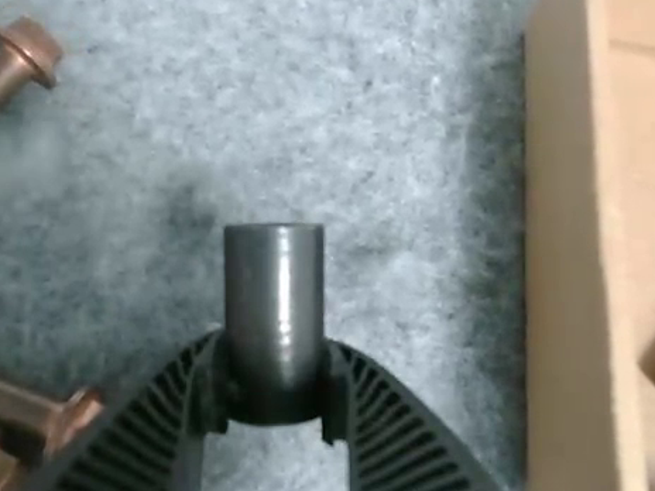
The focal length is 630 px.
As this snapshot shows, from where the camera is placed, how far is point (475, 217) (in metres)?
0.176

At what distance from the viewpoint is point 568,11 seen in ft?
0.554

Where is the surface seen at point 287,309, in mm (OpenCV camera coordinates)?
(-7, 12, 117)

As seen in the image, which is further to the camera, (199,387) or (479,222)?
(479,222)

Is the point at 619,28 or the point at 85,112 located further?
the point at 619,28

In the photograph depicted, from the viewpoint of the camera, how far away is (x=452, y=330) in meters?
0.163

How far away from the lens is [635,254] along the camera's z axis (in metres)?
0.178

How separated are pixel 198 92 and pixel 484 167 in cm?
8.3

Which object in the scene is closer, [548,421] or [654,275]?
[548,421]

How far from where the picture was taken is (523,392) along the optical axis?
0.527 feet

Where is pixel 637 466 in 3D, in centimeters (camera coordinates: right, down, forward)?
(5.6, 4.0, 11.8)

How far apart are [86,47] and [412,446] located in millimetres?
140

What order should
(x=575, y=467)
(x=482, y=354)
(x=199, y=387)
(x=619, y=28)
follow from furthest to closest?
(x=619, y=28) > (x=482, y=354) > (x=575, y=467) > (x=199, y=387)

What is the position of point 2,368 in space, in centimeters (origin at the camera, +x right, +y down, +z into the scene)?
(-7.3, 2.8, 14.2)

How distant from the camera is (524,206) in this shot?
0.180 metres

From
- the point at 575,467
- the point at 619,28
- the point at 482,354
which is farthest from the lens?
the point at 619,28

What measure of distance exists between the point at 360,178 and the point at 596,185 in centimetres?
6.0

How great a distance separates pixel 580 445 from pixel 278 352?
0.218 ft

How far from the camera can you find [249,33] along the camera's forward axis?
18.5 centimetres

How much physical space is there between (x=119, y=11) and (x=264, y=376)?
12.1cm

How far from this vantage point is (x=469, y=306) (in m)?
0.166

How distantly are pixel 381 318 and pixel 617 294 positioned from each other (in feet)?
0.179

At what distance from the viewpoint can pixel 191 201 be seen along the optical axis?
0.536 feet
